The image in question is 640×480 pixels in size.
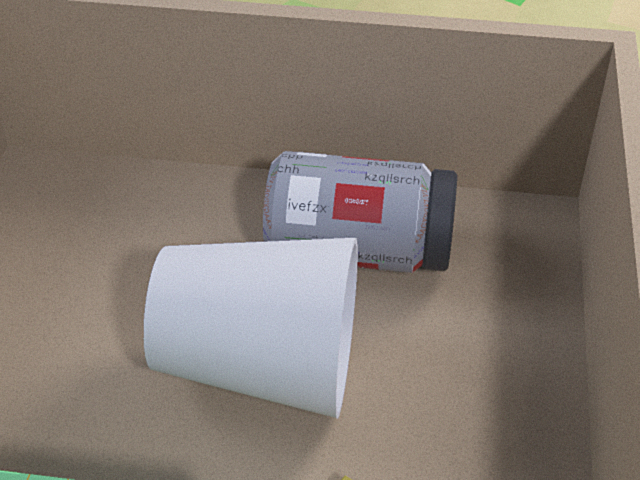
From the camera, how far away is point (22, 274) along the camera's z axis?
63.3 cm

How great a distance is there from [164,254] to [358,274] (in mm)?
140

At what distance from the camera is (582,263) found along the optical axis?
63.7 centimetres

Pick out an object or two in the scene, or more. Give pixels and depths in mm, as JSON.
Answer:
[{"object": "jar", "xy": [364, 208], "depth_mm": 593}]

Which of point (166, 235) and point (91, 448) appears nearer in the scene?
point (91, 448)

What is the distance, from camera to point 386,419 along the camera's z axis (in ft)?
1.836

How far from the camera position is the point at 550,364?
586 millimetres

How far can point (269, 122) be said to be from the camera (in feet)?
2.208

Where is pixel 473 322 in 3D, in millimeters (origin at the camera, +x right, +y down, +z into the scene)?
(87, 47, 607)

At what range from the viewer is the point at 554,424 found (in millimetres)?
557

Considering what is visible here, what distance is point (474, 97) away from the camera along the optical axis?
25.13 inches

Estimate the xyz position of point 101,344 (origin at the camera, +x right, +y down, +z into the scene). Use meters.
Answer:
(-0.121, 0.058, 0.595)

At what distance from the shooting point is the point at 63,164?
2.310ft

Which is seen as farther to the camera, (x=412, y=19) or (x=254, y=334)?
(x=412, y=19)

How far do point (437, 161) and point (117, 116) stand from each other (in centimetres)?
20.5

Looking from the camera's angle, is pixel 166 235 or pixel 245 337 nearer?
pixel 245 337

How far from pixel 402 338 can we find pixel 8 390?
215mm

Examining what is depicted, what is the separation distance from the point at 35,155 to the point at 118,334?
0.172m
